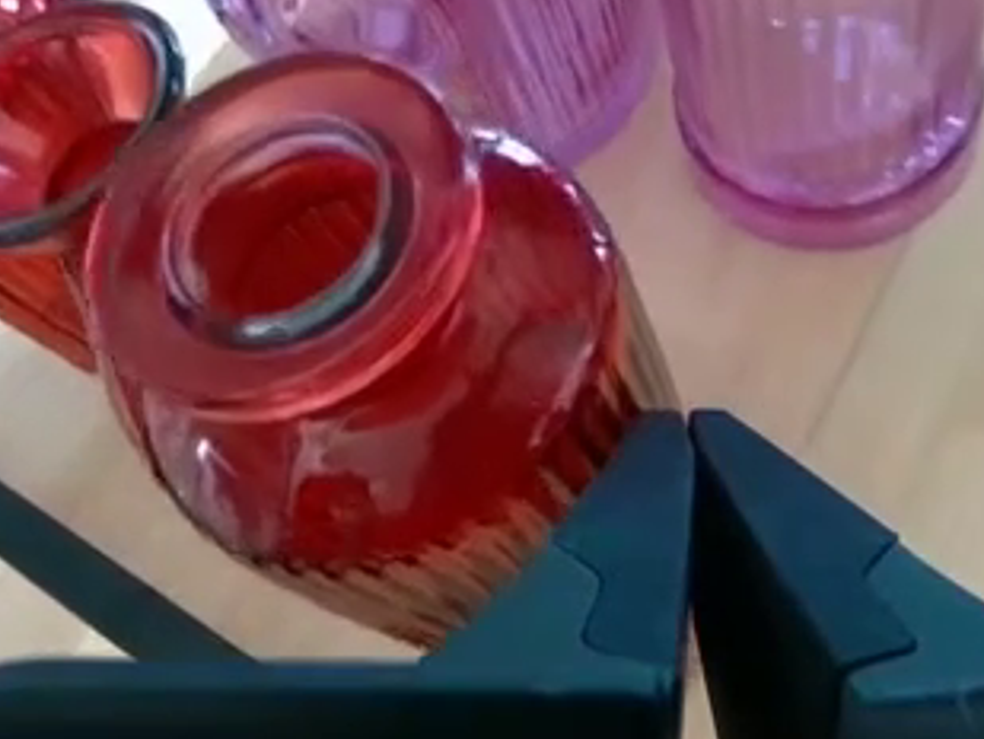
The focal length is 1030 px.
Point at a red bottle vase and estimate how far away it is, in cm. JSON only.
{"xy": [370, 329], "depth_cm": 9.7}
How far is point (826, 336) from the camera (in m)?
0.212
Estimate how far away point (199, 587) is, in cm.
21.9
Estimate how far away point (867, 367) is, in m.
0.360
